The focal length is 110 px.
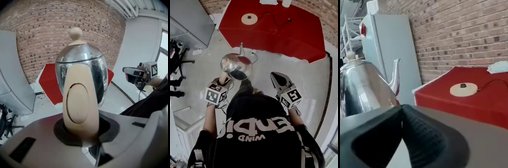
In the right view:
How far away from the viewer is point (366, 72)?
232 millimetres

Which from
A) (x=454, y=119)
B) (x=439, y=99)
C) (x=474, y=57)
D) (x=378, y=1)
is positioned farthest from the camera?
(x=378, y=1)

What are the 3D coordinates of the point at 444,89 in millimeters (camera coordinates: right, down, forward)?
(132, 34, 785)

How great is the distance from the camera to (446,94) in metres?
0.70

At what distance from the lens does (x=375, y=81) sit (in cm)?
24.0

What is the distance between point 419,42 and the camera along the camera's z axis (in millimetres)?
1472

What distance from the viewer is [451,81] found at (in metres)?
0.88

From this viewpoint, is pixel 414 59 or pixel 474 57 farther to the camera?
pixel 414 59

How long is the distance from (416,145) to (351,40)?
7.958ft

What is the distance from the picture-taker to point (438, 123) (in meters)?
0.09

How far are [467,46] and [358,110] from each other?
1072mm

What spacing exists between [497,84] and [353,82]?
28.07 inches

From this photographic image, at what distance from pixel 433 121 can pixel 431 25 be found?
1337 mm

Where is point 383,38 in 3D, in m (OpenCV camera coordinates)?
(-0.443, -0.496, 1.158)

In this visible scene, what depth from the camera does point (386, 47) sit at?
1.20 m

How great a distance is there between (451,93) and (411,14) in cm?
124.6

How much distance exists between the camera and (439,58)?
1.34m

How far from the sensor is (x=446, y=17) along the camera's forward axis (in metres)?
1.05

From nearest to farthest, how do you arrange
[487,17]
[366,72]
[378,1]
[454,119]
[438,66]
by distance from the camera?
1. [454,119]
2. [366,72]
3. [487,17]
4. [438,66]
5. [378,1]

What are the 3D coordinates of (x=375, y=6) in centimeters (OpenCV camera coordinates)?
(-56.9, -91.5, 108.5)

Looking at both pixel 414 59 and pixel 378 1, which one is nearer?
pixel 414 59

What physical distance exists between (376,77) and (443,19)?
1111 mm
